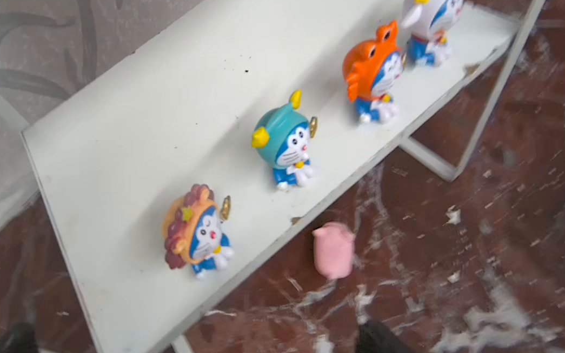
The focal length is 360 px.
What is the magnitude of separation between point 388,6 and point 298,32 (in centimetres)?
6.1

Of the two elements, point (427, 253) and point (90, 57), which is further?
point (90, 57)

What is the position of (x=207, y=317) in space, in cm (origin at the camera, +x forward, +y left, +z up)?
(34.5, 7.2, -12.0)

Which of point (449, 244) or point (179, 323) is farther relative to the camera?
point (449, 244)

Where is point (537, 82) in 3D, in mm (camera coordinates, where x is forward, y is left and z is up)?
(424, -245, 92)

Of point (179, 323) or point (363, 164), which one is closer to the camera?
point (179, 323)

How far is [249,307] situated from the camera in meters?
0.346

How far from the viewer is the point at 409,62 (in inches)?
9.43

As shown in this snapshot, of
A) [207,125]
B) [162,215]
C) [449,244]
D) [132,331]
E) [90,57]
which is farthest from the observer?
[90,57]

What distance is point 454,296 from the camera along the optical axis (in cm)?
33.8

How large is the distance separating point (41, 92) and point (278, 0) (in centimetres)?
33.4

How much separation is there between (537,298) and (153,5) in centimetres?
51.3

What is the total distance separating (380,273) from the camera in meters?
0.351

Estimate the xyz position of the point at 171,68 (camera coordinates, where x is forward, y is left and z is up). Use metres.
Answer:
(0.266, 0.086, 0.078)

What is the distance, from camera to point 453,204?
37.3 cm

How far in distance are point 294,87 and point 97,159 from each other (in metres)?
0.142

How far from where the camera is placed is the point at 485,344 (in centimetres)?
32.3

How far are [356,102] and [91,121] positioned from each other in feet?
0.612

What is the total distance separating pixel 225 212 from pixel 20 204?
15.47 inches

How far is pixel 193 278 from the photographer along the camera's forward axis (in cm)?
19.1

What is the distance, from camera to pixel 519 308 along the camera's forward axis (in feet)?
1.090

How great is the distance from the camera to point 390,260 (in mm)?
355

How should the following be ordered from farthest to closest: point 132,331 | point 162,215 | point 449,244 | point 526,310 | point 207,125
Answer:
point 449,244, point 526,310, point 207,125, point 162,215, point 132,331
